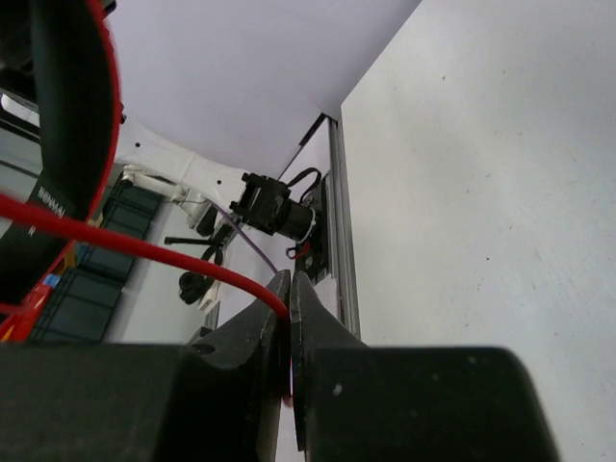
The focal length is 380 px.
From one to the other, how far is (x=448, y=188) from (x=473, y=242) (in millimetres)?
82

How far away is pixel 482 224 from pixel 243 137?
0.666 metres

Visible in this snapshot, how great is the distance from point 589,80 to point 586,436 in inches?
10.47

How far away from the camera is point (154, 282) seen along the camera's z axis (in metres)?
2.632

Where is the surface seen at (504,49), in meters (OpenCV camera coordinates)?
(0.215, -0.205, 0.408)

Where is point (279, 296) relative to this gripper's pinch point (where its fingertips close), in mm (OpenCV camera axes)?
(-3, 2, -31)

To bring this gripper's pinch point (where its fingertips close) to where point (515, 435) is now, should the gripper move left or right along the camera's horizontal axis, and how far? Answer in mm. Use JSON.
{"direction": "right", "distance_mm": 23}

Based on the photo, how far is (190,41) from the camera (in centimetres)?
73.0

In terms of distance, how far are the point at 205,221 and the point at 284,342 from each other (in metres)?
1.631

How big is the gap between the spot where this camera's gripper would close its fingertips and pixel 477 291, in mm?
226

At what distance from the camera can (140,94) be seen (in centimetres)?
80.8

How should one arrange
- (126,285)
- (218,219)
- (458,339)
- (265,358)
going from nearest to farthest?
(265,358) < (458,339) < (218,219) < (126,285)

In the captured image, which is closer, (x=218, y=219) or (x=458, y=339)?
(x=458, y=339)

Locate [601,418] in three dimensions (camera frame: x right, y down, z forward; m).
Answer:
(0.166, 0.103, 0.211)

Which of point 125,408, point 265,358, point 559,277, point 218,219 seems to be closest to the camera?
point 125,408

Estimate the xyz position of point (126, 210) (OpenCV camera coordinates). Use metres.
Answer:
(-1.387, -0.202, 2.861)

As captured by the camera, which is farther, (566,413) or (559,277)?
(559,277)

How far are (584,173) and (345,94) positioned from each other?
0.609 m

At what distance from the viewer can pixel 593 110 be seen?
0.289 meters

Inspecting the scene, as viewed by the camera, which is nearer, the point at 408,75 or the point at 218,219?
the point at 408,75

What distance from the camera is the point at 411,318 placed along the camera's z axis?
373mm

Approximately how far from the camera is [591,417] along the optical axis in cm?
21.5

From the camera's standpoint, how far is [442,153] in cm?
43.4

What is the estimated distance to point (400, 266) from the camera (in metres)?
0.418

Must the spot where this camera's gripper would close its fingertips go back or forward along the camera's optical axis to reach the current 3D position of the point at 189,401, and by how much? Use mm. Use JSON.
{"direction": "back", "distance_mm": 112}

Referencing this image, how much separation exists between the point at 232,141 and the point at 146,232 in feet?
7.277

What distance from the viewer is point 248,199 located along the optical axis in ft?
1.913
